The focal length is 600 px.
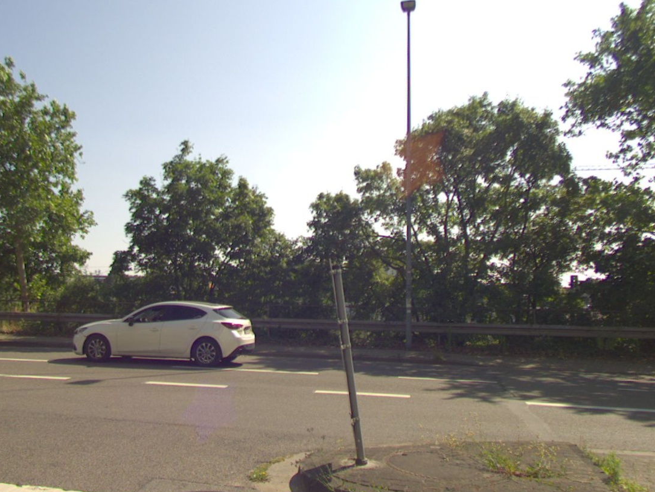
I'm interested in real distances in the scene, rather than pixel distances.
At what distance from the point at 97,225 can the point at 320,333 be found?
11.0 m

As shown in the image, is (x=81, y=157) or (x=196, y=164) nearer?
(x=196, y=164)

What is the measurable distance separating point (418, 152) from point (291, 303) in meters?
6.12

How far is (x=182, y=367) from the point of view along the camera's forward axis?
42.2ft

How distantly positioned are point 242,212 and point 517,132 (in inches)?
418

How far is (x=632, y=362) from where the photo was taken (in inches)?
655

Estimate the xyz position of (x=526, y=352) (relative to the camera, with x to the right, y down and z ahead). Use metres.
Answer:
(5.41, 2.88, 17.56)

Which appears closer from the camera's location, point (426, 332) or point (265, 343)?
point (265, 343)

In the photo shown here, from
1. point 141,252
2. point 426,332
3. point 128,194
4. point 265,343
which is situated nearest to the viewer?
point 265,343

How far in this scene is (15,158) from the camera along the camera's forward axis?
79.8 feet

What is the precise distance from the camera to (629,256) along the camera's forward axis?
18.1 metres

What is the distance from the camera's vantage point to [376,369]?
14315mm

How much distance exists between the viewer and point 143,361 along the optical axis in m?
13.1

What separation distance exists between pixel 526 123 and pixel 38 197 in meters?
17.9

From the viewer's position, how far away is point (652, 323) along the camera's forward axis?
18.2 meters

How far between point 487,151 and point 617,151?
7239mm

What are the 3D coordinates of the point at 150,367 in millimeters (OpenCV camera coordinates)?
(-3873, 2580, 12653)

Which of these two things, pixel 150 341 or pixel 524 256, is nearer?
pixel 150 341

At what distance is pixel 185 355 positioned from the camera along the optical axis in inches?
514

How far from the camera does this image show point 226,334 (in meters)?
12.9

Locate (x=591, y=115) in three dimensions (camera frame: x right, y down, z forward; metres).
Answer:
(8.18, -3.97, 20.53)

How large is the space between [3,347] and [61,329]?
283 cm

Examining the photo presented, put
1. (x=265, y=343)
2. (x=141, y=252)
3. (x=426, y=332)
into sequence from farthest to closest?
(x=141, y=252) > (x=426, y=332) > (x=265, y=343)
